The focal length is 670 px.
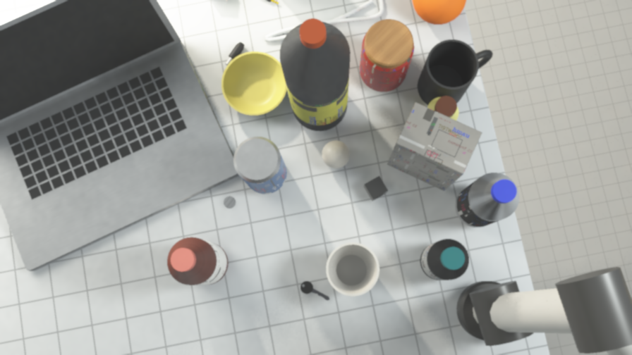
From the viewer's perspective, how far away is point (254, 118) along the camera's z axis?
106.0 cm

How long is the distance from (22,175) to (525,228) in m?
1.268

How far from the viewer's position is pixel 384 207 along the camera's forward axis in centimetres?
103.2

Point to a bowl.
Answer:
[253, 83]

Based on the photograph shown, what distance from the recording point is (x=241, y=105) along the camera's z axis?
3.451ft

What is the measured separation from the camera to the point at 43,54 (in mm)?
945

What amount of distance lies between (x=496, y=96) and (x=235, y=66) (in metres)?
1.009

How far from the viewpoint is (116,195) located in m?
1.035

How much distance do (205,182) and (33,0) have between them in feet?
1.394

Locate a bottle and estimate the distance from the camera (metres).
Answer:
(444, 260), 0.890 metres

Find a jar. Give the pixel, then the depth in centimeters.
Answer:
(386,55), 93.6 centimeters

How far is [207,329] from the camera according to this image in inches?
39.79

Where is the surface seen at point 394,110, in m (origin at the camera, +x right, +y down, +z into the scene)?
(0.124, -0.105, 1.055)

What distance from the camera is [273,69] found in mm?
1058

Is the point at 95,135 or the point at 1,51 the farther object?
the point at 95,135

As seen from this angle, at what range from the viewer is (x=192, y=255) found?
861 mm

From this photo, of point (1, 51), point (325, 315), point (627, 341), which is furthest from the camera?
point (325, 315)

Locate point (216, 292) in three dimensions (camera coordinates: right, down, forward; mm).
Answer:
(-151, 175, 1019)

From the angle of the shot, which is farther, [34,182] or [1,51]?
[34,182]

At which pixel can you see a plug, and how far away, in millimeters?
[235, 52], 1063 millimeters

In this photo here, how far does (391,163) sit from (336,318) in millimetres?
248
